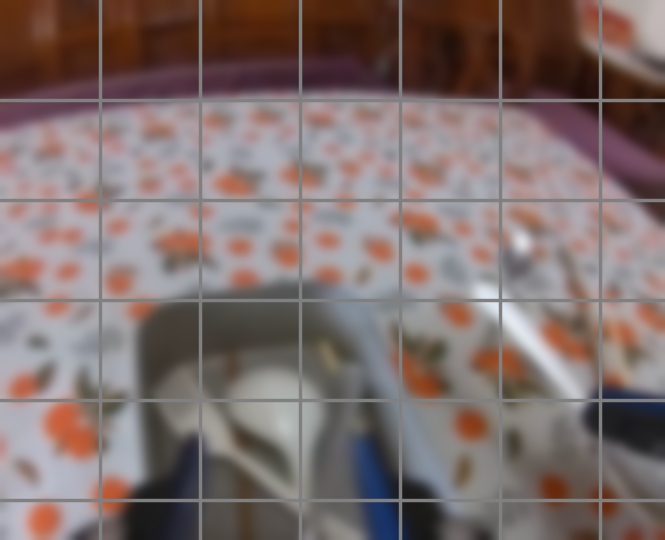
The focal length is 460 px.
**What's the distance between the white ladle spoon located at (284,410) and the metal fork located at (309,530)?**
About 0.063 metres.

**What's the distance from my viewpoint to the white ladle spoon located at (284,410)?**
About 0.225 metres.

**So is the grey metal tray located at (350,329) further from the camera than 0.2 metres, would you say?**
Yes.

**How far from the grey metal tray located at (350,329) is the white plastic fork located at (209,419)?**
About 0.096 metres.

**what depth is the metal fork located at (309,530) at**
About 0.186 metres.

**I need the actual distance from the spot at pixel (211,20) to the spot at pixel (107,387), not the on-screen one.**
About 1.163 metres.

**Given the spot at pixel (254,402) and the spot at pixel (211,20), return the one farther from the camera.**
The spot at pixel (211,20).

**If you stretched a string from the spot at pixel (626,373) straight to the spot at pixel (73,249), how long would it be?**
About 0.462 metres.

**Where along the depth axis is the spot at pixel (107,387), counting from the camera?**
About 0.243 metres.

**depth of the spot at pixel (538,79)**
About 1.425 metres.

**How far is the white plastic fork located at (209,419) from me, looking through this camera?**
About 0.215 metres.

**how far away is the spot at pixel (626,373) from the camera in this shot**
About 0.304 metres.

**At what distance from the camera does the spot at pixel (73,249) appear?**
About 0.337 metres.

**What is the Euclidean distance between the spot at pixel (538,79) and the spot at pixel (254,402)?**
About 1.622 metres.

